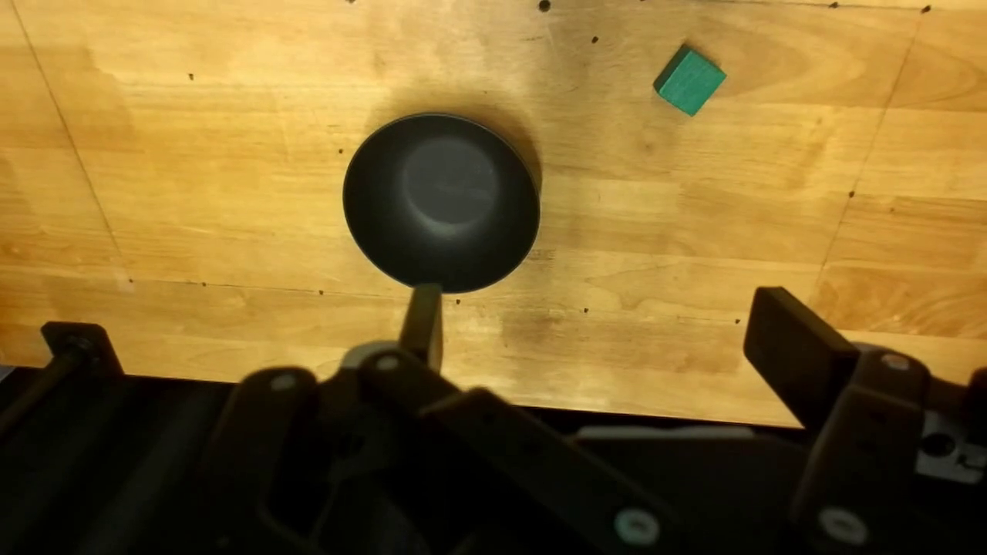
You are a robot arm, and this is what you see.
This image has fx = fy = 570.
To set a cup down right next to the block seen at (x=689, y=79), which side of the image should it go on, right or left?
right
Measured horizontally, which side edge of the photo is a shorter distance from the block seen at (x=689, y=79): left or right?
right
